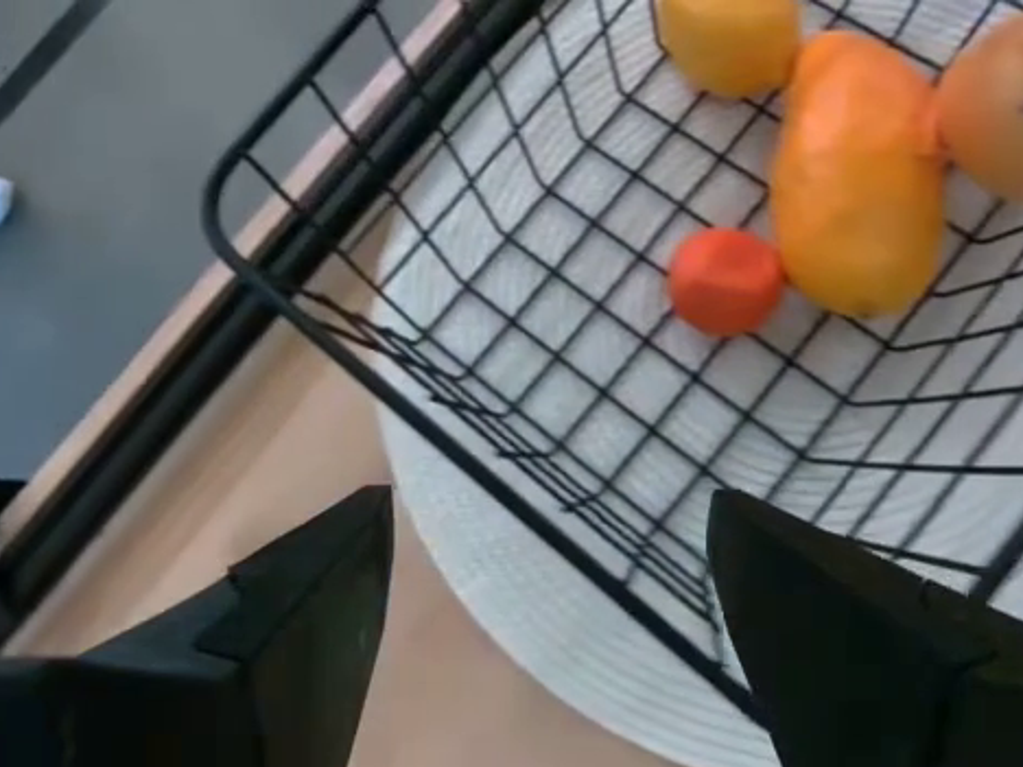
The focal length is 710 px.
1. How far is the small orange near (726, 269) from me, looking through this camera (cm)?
26.3 cm or so.
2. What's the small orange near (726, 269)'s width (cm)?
Maybe 4.2 cm.
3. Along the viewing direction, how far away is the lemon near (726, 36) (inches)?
I'd say 11.0 in.
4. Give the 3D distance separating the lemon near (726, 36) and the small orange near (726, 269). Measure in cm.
Best guess: 9.8 cm.
